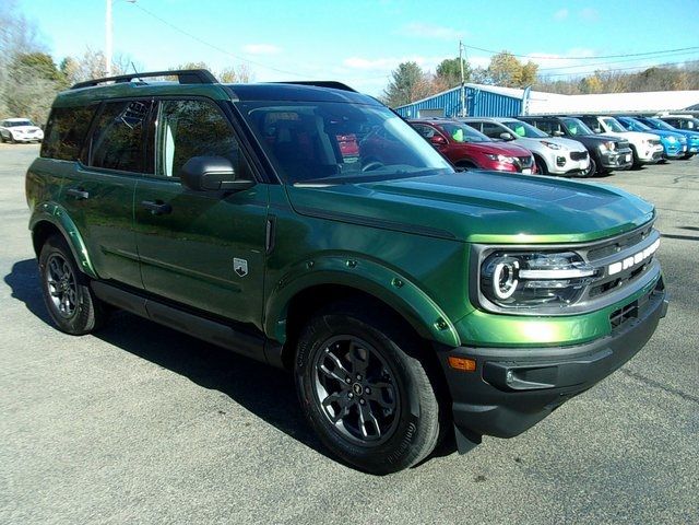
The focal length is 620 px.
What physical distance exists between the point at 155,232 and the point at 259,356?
1.14 meters

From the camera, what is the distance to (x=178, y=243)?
3.79 metres

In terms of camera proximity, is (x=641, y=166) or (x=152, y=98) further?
(x=641, y=166)

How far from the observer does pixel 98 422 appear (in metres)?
3.66

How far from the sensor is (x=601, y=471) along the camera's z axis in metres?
3.06

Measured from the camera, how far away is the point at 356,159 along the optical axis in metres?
3.80

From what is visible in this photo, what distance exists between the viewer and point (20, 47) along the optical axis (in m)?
51.2

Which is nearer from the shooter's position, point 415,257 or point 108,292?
point 415,257

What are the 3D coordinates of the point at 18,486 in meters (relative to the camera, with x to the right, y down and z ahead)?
(-1.62, 1.09, 3.02)

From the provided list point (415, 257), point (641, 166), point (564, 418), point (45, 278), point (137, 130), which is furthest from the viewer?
point (641, 166)

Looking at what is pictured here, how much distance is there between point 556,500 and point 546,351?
0.78m

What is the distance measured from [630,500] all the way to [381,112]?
2.92m

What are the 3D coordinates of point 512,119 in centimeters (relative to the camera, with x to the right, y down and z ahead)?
(483, -422, 1828)

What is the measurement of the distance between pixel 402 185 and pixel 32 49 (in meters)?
59.9

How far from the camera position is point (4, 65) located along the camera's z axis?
1927 inches

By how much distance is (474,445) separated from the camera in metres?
2.86

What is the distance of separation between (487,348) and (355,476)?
1024 mm

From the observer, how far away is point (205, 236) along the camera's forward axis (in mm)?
3594

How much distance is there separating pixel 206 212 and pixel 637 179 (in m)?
16.4

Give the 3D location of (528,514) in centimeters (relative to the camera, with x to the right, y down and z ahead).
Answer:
(79, 112, 274)

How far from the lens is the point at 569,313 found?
2621 millimetres

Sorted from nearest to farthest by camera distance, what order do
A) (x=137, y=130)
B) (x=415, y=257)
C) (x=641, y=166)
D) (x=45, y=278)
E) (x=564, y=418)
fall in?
(x=415, y=257)
(x=564, y=418)
(x=137, y=130)
(x=45, y=278)
(x=641, y=166)

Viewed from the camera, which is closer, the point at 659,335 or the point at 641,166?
the point at 659,335
